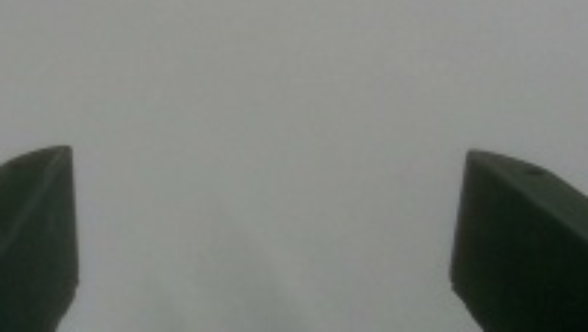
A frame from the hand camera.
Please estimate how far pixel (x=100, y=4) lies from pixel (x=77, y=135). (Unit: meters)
0.074 meters.
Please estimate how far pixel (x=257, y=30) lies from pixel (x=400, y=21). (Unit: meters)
0.064 meters.
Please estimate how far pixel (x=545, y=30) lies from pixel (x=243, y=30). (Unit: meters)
0.134 meters.
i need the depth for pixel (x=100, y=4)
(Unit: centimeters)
26.7 centimeters.
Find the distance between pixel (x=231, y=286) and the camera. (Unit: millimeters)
198 millimeters.
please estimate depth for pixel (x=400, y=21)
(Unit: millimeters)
284 millimeters.
